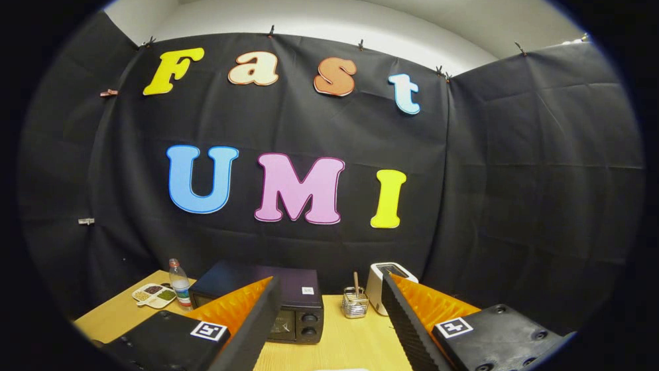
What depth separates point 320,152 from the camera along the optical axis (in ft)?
2.764

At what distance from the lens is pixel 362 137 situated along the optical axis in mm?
890

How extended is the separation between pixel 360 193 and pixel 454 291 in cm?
85.1

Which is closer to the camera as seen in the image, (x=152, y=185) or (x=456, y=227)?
(x=152, y=185)

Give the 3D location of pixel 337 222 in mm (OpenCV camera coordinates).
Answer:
(34, 172, 866)

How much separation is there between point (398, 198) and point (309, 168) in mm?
427

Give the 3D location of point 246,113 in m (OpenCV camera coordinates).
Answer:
(-0.340, -0.334, 0.776)

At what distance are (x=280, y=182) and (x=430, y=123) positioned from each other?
0.817 m

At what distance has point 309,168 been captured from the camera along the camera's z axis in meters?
0.836

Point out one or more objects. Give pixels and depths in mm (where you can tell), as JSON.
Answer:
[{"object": "white toaster", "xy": [376, 289], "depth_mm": 721}, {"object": "small wire basket", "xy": [355, 304]}, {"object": "tray", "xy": [156, 294]}, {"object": "bench", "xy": [361, 344]}, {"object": "toaster oven", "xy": [292, 304]}, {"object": "bottle", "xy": [180, 283]}]

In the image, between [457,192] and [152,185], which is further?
[457,192]

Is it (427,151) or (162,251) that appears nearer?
(162,251)

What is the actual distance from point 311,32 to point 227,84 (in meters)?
0.549

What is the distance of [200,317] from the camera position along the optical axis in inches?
2.89

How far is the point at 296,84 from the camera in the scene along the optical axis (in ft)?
2.647

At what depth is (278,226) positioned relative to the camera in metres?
0.813

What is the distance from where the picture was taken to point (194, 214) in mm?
738

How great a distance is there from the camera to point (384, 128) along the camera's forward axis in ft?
3.008
